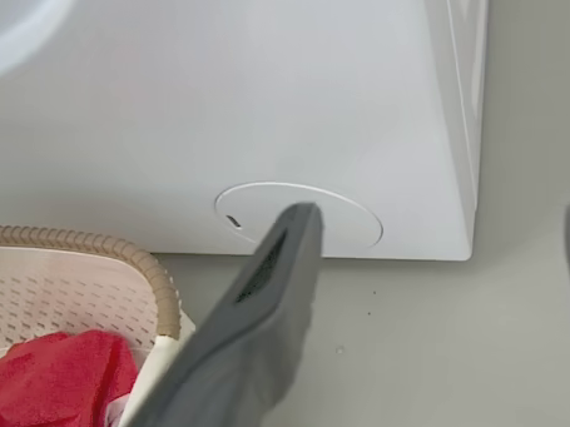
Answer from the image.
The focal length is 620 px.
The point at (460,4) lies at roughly 14 inches from the camera.
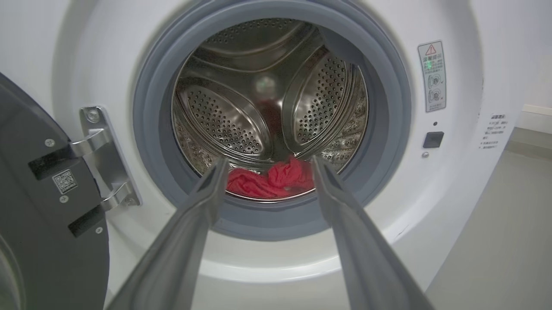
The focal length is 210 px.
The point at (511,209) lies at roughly 30 inches from the camera.
